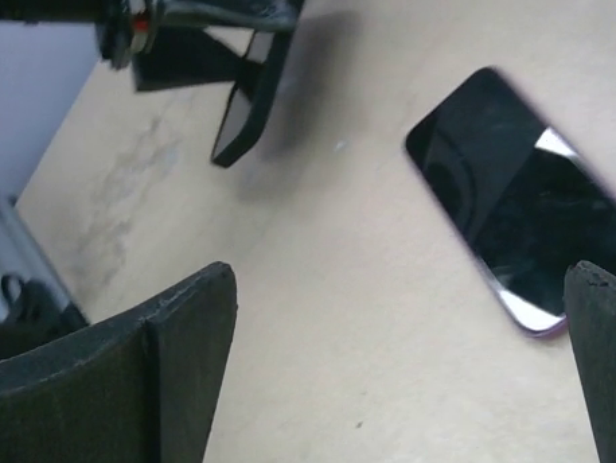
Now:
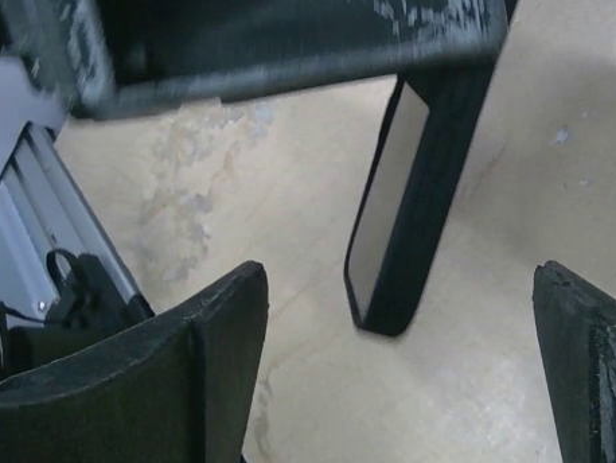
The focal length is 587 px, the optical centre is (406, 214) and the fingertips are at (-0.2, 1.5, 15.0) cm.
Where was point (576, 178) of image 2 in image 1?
[347, 168]
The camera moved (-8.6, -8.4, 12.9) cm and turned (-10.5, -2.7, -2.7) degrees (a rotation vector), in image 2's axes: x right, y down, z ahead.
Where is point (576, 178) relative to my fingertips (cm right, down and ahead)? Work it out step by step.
Match in image 1: (347, 168)
Lens distortion: small
Corrected for the turn = (347, 168) rotated by (10.5, 2.7, 2.7) degrees = (378, 55)
Shift in x = 378 - 576 = -198 px
Pixels from centre = 378 - 406 = -28 px
Depth = (focal length * move right - pixels from centre * move ahead) / shift = (587 * (-8.6) - (-28) * 12.9) / (-198) = (-5048.2 - (-361.2)) / (-198) = -4687 / (-198) = 23.7 cm
Right of the camera = (x - centre x) * depth / focal length = (576 - 406) * 23.7 / 587 = 6.9 cm
Down from the camera = (y - centre y) * depth / focal length = (178 - 214) * 23.7 / 587 = -1.5 cm
Offset = (right, down, depth) - fingertips = (6.9, -1.5, 23.7) - (-0.2, 1.5, 15.0) = (7.1, -3.0, 8.7) cm
Would closing now pinch that exact spot? no
